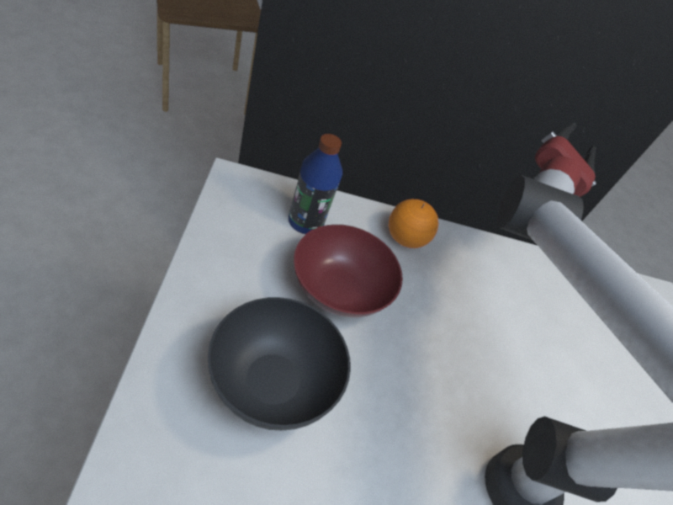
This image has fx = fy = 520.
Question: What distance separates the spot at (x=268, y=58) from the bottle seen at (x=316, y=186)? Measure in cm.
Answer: The spot at (x=268, y=58) and the bottle seen at (x=316, y=186) sit about 51.0 cm from each other.

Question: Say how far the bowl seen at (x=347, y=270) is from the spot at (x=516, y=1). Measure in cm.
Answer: The direct distance between the bowl seen at (x=347, y=270) and the spot at (x=516, y=1) works out to 63.2 cm.

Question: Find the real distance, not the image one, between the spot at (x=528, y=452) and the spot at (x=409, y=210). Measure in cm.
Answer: The actual distance between the spot at (x=528, y=452) and the spot at (x=409, y=210) is close to 39.5 cm.

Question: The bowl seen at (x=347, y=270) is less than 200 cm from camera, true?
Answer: yep

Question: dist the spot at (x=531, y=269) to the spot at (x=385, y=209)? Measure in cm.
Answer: The Euclidean distance from the spot at (x=531, y=269) to the spot at (x=385, y=209) measures 28.1 cm.

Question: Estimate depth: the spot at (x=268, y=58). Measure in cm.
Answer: Along the camera's viewing axis, the spot at (x=268, y=58) is 113.0 cm out.

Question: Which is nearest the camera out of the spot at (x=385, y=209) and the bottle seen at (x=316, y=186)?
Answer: Out of the spot at (x=385, y=209) and the bottle seen at (x=316, y=186), closest to the camera is the bottle seen at (x=316, y=186).

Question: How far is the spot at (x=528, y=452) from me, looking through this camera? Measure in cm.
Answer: From where the picture was taken, the spot at (x=528, y=452) is about 58.2 cm away.

